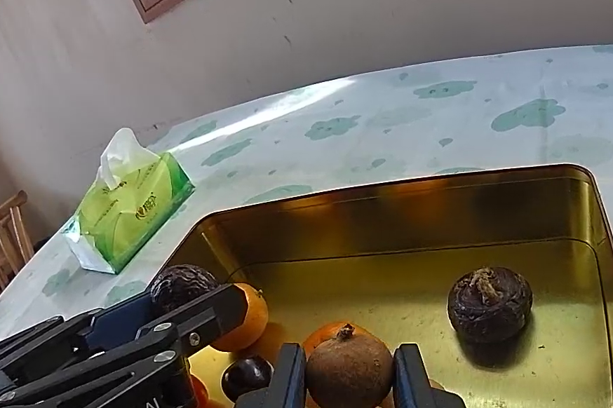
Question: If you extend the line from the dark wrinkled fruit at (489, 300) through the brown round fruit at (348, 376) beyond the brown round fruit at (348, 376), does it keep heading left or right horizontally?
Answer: left

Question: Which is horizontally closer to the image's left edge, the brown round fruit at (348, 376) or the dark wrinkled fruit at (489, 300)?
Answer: the brown round fruit

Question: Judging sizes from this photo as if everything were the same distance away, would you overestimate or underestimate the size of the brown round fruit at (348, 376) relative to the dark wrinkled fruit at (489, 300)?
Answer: overestimate

